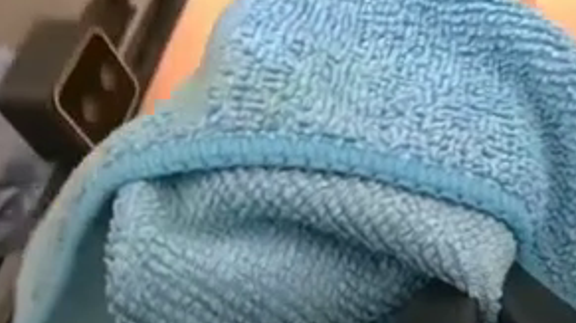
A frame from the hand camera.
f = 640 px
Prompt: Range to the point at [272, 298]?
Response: approx. 9.8cm

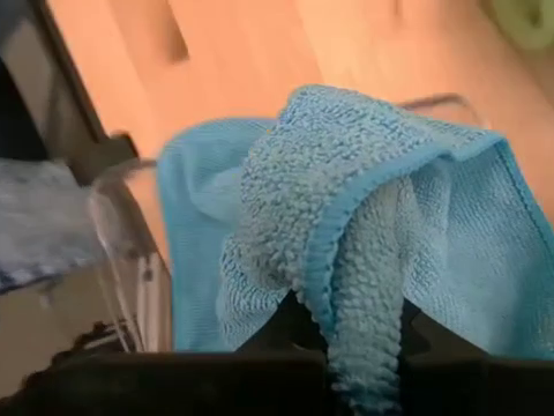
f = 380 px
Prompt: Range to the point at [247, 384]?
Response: approx. 3.5cm

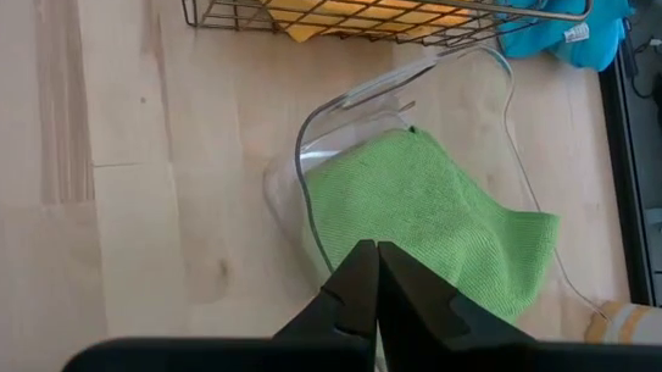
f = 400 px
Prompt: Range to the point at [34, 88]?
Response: approx. 23.8cm

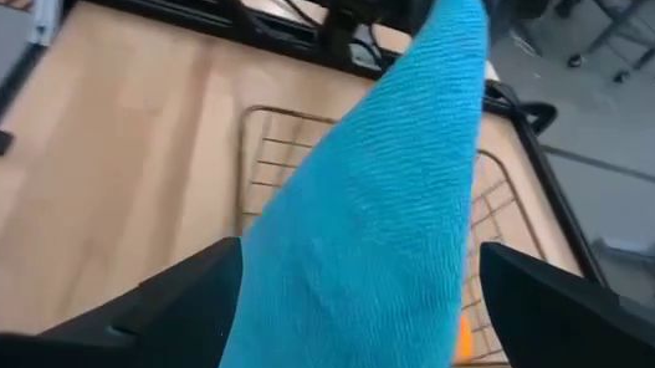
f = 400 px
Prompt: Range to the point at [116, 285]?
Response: approx. 33.6cm

